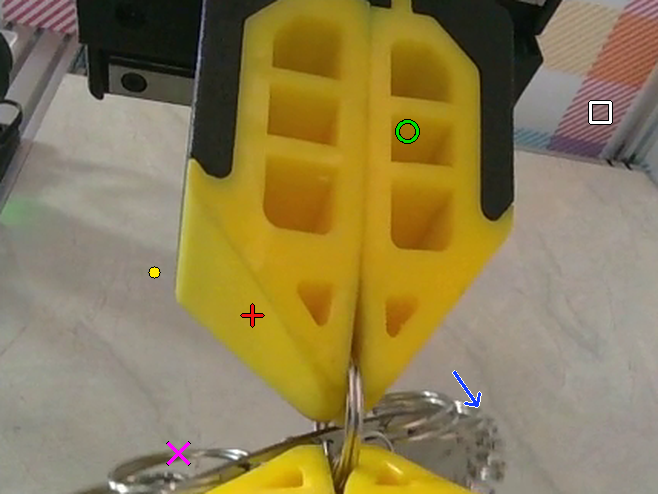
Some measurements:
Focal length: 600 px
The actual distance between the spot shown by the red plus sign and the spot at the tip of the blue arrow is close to 14.1 in.
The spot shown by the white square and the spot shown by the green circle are 32.6 in apart.
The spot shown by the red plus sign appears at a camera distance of 3.4 in.
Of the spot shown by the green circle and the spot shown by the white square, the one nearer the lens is the spot shown by the green circle.
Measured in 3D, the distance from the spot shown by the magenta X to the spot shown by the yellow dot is 5.8 in.
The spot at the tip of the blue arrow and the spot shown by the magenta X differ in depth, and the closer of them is the spot shown by the magenta X.
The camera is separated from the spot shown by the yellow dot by 16.9 in.
